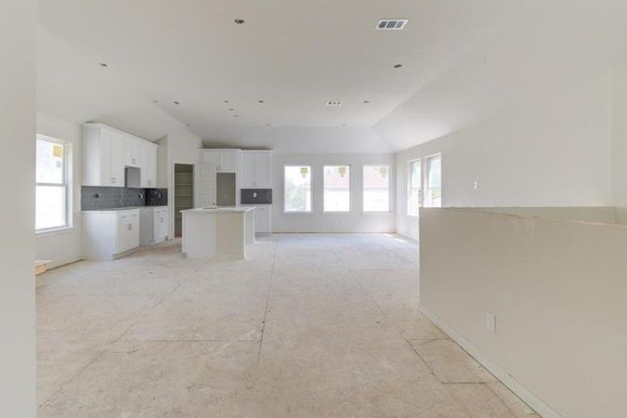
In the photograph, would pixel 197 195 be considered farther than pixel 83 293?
Yes

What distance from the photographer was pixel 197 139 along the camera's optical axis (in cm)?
913

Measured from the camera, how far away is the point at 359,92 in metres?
5.63

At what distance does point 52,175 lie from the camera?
16.7 feet

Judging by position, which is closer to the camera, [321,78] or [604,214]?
[604,214]

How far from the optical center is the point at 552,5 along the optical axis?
9.64 ft

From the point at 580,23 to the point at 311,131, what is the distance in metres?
6.20

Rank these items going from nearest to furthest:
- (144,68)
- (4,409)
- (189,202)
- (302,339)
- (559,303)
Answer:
(4,409) < (559,303) < (302,339) < (144,68) < (189,202)

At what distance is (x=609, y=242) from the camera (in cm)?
168

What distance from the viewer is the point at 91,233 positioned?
580 cm

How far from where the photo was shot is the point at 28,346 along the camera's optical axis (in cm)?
146

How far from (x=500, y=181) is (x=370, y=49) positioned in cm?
301

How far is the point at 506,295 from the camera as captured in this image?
2370mm

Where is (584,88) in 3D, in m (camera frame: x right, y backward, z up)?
(2.90, -3.74, 1.32)

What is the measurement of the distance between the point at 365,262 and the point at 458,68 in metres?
3.43

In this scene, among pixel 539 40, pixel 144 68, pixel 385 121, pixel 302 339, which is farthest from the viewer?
pixel 385 121

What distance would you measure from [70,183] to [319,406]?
226 inches

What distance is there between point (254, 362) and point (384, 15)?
3255 millimetres

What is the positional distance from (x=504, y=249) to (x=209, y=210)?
529cm

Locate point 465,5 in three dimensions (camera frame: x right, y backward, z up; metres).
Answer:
(1.35, -2.96, 1.84)

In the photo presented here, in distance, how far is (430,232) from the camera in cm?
347

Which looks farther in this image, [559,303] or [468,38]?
[468,38]

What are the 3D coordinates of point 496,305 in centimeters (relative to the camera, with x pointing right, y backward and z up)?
(127, -247, -66)
